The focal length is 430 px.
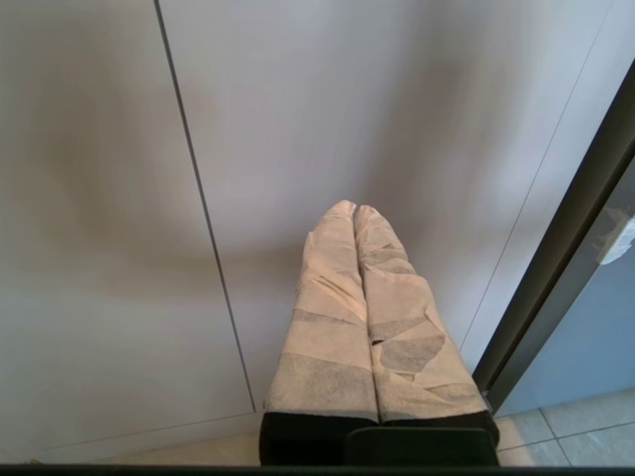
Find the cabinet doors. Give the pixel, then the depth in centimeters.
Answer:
[355, 99], 44.1 centimeters

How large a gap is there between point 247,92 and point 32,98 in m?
0.184

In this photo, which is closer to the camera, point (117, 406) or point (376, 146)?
point (376, 146)

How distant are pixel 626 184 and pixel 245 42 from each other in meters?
0.512

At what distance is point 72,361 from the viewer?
2.092 ft

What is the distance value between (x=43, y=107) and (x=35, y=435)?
0.671m

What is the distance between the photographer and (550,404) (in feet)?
3.391

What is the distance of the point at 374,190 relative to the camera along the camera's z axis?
1.751 ft

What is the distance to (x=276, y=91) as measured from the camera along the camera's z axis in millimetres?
417

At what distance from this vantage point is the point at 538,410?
1.045 m

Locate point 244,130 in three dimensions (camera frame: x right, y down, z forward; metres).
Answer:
(-0.075, -0.109, 0.438)

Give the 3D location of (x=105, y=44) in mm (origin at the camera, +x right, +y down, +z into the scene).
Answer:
(-175, -159, 355)

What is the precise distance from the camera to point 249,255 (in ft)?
1.857

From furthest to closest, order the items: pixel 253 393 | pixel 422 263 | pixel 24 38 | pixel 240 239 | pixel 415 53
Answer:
pixel 253 393, pixel 422 263, pixel 240 239, pixel 415 53, pixel 24 38

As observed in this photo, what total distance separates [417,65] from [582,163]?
34.2 cm

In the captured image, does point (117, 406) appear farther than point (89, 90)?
Yes

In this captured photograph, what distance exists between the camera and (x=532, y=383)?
0.904 meters

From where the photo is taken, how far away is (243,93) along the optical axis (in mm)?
411
